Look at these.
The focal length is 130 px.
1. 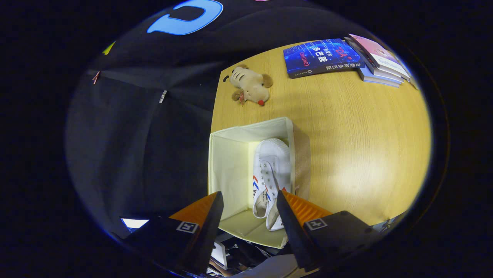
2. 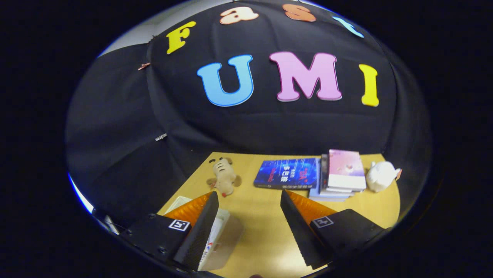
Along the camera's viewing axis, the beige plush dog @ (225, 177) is 562 mm out.
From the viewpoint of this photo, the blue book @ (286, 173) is 515 mm away.
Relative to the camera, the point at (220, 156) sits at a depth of 876 mm.
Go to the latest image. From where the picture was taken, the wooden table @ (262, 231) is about 334 mm away.
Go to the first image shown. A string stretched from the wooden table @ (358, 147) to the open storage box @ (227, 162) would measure 362 mm.
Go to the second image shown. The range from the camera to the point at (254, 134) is 779 mm.
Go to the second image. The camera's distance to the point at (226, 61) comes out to 556 mm.
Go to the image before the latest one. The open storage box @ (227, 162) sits 351 mm from the camera.
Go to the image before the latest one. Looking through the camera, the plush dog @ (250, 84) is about 401 mm away.
